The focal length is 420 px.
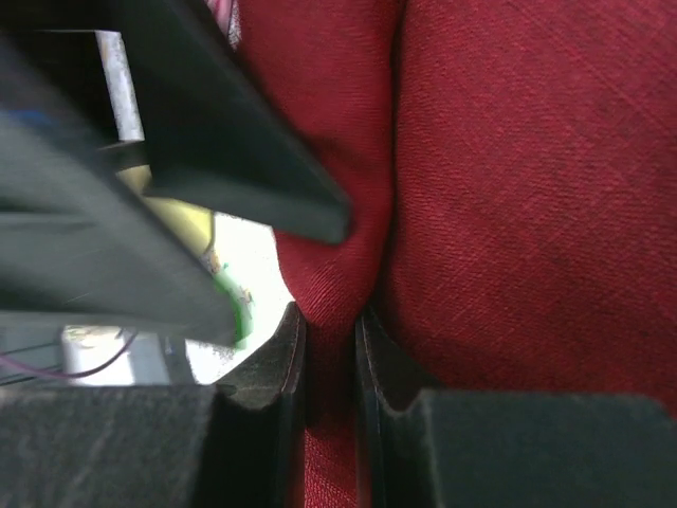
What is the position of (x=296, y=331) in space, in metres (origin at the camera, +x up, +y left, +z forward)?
(-0.019, 0.011, 0.111)

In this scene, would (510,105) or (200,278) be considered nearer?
(200,278)

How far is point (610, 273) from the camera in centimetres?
8.3

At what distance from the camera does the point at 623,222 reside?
0.264ft

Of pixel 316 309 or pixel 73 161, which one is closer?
pixel 73 161

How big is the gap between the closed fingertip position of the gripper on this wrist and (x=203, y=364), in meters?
0.24

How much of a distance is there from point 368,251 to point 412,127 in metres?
0.04

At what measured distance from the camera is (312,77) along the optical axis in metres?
0.12

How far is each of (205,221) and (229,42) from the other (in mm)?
183

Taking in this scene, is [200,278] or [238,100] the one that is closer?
[200,278]

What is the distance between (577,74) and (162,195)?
0.12 m

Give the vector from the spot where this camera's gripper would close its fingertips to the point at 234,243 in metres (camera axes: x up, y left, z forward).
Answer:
(0.028, 0.063, 0.106)

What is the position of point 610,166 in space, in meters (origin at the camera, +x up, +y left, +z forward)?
(0.018, -0.054, 0.082)

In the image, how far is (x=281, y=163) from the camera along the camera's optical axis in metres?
0.11

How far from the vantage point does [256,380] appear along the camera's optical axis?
8.0 cm

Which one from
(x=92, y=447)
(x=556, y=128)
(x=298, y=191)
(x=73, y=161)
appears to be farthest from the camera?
(x=298, y=191)

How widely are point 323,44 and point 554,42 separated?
5.9 cm

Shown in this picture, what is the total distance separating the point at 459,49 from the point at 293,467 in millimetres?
103

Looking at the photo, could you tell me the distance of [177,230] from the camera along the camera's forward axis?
0.07 m

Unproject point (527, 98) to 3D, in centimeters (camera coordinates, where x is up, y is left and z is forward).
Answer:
(3.6, -4.3, 9.3)

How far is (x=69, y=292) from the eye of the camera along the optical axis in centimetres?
8.3

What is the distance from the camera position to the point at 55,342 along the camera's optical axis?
2160 millimetres

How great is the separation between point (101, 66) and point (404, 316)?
124mm

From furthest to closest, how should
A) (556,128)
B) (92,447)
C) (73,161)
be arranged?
(556,128)
(73,161)
(92,447)

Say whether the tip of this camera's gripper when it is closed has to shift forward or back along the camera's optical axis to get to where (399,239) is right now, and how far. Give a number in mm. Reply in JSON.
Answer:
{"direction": "back", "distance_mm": 23}

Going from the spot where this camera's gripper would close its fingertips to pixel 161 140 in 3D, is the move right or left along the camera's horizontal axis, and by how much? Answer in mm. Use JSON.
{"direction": "left", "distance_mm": 52}

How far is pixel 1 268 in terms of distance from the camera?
8.7 centimetres
